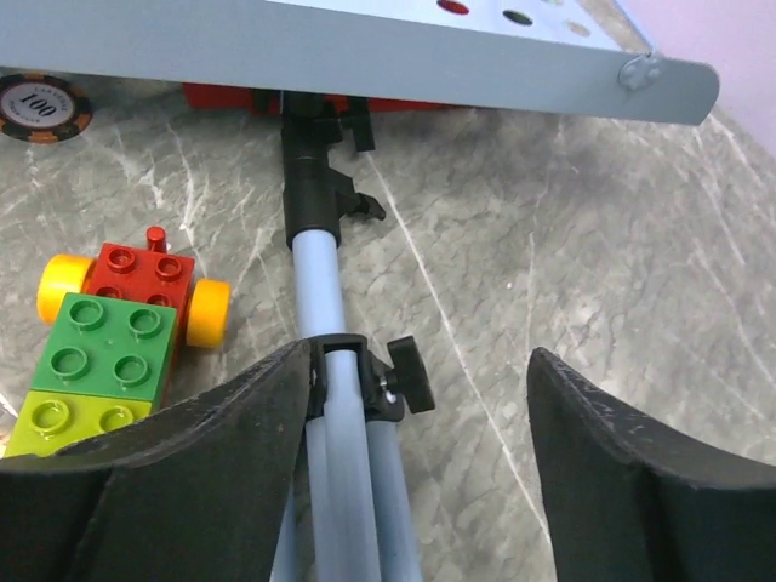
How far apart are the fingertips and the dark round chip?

220 mm

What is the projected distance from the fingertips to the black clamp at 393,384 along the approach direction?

19 mm

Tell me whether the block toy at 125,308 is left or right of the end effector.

left

